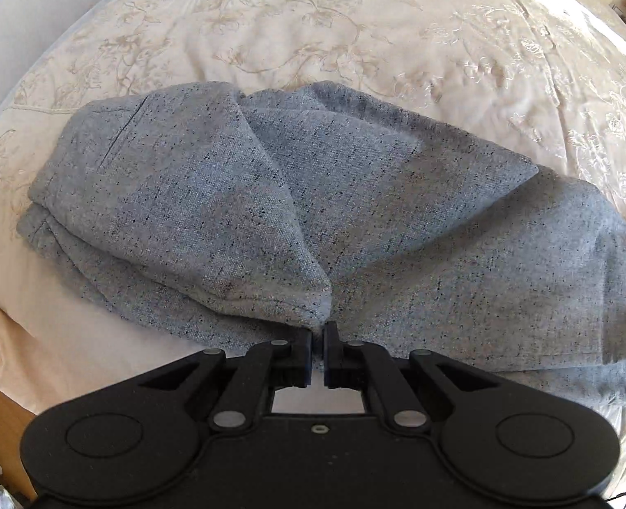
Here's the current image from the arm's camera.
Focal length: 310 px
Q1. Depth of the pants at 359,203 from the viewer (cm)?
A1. 19.5 cm.

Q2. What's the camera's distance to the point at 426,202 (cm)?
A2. 18.5 cm.

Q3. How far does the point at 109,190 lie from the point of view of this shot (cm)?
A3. 18.4 cm.

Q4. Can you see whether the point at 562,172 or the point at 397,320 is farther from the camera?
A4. The point at 562,172.

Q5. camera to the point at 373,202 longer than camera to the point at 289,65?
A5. No.

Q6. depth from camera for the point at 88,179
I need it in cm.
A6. 19.2 cm.

